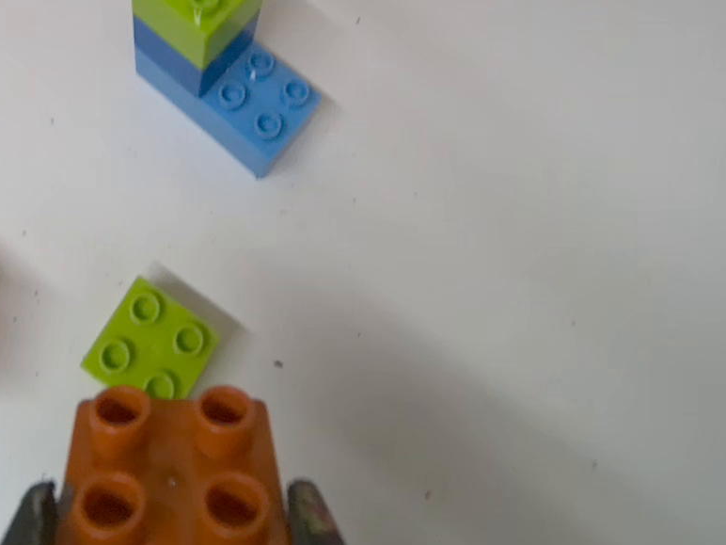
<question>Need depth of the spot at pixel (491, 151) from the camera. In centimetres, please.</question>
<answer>26.9</answer>
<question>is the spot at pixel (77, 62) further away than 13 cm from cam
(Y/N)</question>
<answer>Y</answer>
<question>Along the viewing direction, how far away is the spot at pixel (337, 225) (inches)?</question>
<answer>9.5</answer>
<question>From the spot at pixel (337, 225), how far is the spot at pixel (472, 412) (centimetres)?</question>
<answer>7.2</answer>
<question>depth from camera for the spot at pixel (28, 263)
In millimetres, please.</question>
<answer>199</answer>
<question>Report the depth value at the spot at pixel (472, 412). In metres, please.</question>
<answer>0.241</answer>
